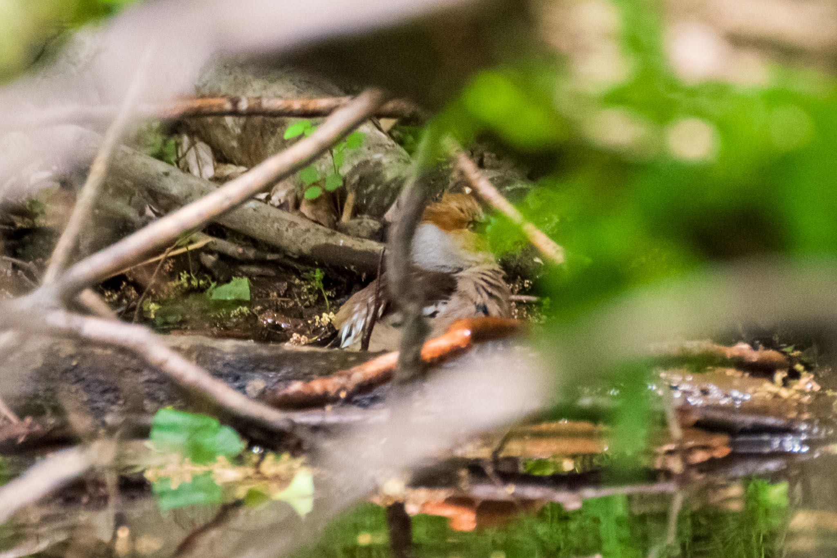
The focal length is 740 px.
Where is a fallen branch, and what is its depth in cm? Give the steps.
Pixel: (207, 109)
Edge pixels: (0, 125), (415, 105)
Size in pixels = √((415 - 0)² + (125 - 105)²) = 415 px
Physical size ≈ 23.9 cm
Depth = focal length × physical size / size in pixels = 740 × 23.9 / 415 = 42.6 cm
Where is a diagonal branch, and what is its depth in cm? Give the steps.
Pixel: (221, 197)
Edge pixels: (58, 290), (384, 99)
Size in pixels = √((384 - 58)² + (290 - 99)²) = 378 px
Physical size ≈ 17.8 cm
Depth = focal length × physical size / size in pixels = 740 × 17.8 / 378 = 34.8 cm
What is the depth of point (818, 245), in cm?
21.4
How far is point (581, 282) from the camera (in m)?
0.228
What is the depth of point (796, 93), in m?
0.209
